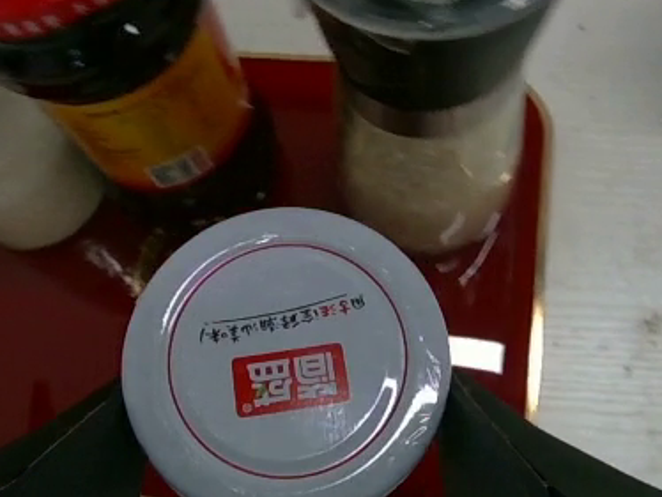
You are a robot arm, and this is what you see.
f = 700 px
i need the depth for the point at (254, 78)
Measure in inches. Somewhere near 11.0 inches.
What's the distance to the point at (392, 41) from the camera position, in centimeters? Roughly 13.6 centimeters.
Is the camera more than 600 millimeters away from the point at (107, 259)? no
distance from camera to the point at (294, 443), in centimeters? It's about 12.0 centimeters away.
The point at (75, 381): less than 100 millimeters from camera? no
